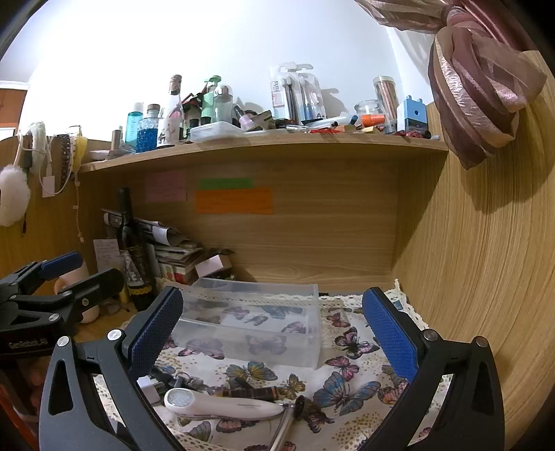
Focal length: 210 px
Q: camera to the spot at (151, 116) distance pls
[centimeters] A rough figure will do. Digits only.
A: 35
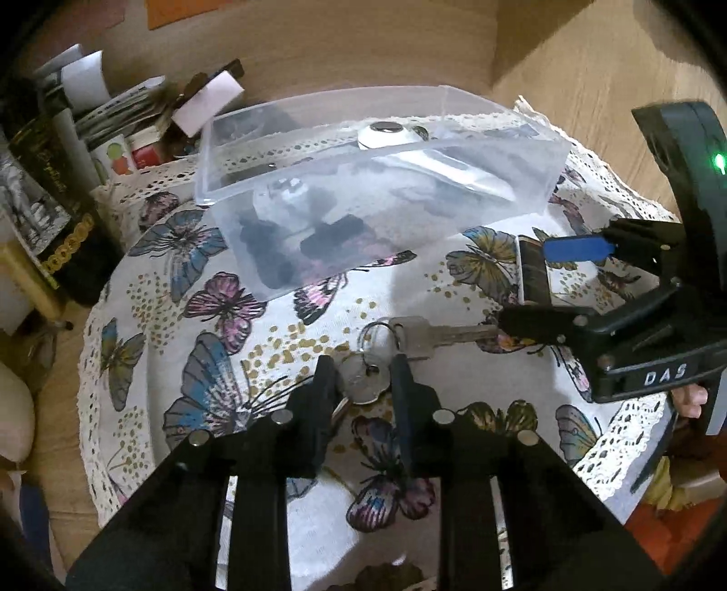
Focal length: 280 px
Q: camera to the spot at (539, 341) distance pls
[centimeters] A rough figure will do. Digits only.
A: 11
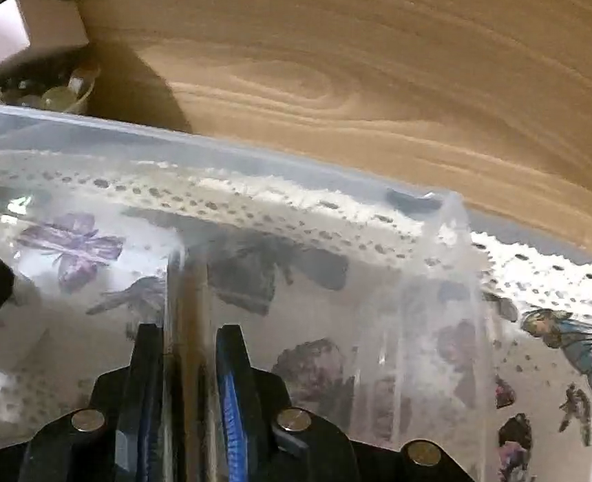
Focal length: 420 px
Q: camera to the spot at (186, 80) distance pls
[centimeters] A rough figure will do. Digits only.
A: 27
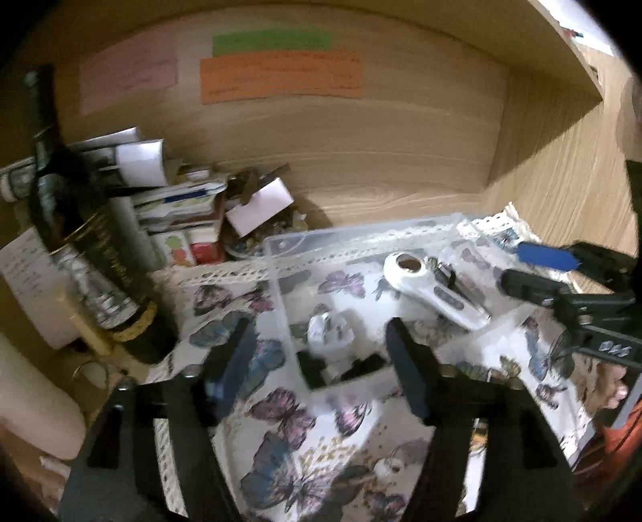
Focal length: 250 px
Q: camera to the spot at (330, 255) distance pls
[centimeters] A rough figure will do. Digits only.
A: 32
